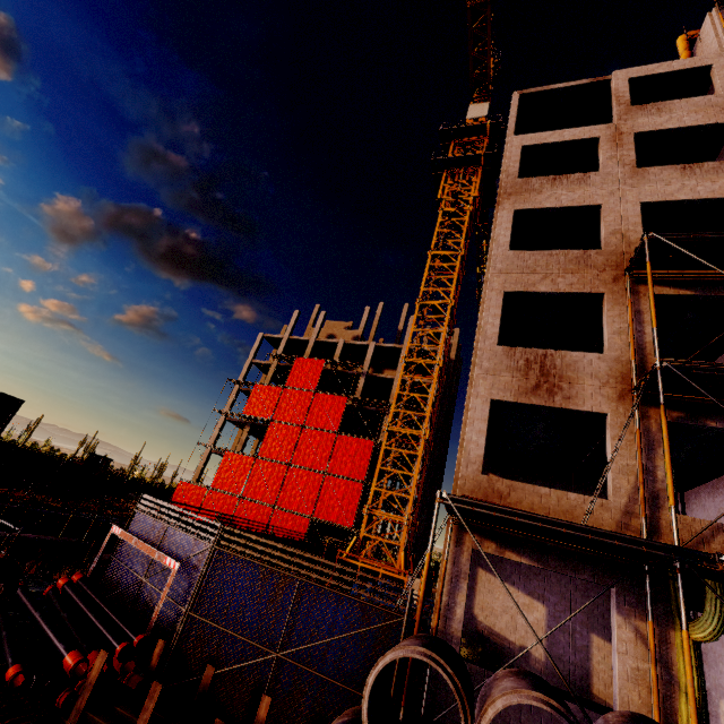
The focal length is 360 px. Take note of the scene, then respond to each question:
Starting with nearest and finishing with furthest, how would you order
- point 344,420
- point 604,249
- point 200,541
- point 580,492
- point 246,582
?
point 246,582 < point 200,541 < point 604,249 < point 580,492 < point 344,420

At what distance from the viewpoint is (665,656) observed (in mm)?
6992

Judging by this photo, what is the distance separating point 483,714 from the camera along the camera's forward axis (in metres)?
3.98

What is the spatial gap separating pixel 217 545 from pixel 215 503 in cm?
3247

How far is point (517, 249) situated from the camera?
16.1 meters

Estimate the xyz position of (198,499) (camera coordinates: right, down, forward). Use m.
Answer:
(-16.51, 13.88, 36.56)

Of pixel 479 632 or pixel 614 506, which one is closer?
pixel 614 506

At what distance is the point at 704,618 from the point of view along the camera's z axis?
6879 millimetres

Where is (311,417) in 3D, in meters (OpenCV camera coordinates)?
(-5.21, 5.80, 37.50)

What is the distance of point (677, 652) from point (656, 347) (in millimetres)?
6061

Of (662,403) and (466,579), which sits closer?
(662,403)

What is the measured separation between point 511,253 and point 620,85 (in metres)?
10.5

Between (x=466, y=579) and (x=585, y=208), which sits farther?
(x=585, y=208)

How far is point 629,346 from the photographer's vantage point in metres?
10.1

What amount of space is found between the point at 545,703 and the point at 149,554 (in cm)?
763

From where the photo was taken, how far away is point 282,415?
127 ft

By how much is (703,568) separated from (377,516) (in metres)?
17.9

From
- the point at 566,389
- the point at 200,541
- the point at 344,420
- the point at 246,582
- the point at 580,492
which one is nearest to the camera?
the point at 246,582

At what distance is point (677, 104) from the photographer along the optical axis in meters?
14.2

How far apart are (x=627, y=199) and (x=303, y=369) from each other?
3310cm

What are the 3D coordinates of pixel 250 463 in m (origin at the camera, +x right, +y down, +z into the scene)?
(-11.36, 10.32, 36.91)

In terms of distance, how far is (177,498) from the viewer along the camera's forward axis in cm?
3731

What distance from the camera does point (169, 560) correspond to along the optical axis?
7.31 m
